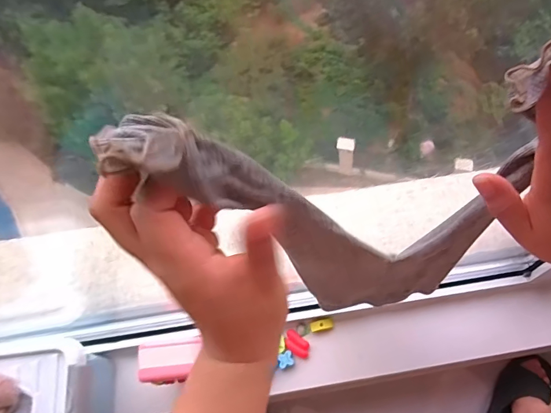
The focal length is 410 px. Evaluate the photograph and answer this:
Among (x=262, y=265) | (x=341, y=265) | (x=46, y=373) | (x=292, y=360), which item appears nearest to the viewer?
(x=262, y=265)

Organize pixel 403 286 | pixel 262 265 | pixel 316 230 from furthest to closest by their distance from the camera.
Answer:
1. pixel 403 286
2. pixel 316 230
3. pixel 262 265

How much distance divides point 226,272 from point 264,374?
0.273 ft

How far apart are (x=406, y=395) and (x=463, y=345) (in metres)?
0.560

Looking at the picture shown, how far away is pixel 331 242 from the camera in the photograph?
38.6cm

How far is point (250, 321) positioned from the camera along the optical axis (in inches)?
9.76

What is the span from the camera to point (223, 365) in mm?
259

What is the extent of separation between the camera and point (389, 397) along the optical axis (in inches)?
43.07

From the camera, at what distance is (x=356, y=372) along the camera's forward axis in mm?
664

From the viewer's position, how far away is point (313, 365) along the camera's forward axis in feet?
2.227

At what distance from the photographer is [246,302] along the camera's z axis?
23.9 cm

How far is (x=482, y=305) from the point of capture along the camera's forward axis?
612 millimetres

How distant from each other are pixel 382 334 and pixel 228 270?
0.520 metres

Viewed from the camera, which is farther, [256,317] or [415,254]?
[415,254]

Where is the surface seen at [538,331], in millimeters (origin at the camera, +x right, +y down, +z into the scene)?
(403, 192, 557)

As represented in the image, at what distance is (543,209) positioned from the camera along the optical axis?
246mm

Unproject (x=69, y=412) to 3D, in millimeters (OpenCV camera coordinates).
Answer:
(-266, 276, 588)

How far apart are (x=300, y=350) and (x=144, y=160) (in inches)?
21.95

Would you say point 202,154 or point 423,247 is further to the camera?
point 423,247

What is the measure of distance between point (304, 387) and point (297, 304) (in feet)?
0.475

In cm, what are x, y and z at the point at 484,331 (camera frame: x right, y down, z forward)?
(33.8, 20.3, 60.4)

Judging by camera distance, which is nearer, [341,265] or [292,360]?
[341,265]

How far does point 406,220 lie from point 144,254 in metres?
0.646
